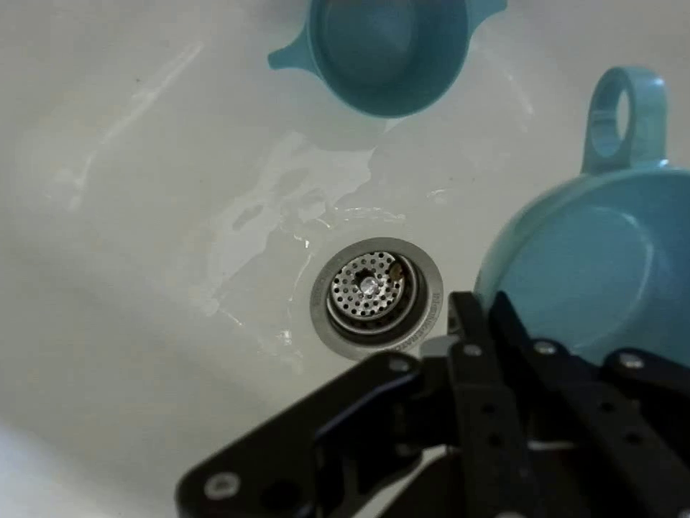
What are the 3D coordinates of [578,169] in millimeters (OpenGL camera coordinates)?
(192, 74, -421)

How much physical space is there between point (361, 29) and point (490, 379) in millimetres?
301

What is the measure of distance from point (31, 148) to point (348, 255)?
0.221 metres

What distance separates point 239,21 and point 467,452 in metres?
0.325

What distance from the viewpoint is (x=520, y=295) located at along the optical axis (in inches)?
7.17

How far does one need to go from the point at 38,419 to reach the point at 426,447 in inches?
9.34

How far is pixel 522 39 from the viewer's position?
36.5 cm

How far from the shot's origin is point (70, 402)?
1.000 feet

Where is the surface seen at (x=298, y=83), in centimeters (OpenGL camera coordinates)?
(-3.1, 11.9, -36.2)

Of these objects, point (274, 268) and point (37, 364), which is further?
point (274, 268)

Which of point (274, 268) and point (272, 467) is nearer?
point (272, 467)

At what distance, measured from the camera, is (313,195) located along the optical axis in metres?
0.395

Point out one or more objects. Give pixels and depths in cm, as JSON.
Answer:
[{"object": "drain", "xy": [373, 291], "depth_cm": 43.6}, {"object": "two-handled cup", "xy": [387, 54], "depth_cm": 36.0}]

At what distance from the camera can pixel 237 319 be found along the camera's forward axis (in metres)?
0.421

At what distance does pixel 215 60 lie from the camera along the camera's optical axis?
0.347 metres

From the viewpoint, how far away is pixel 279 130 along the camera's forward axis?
0.372m

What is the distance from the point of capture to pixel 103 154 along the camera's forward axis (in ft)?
1.173

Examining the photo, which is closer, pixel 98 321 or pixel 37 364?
pixel 37 364
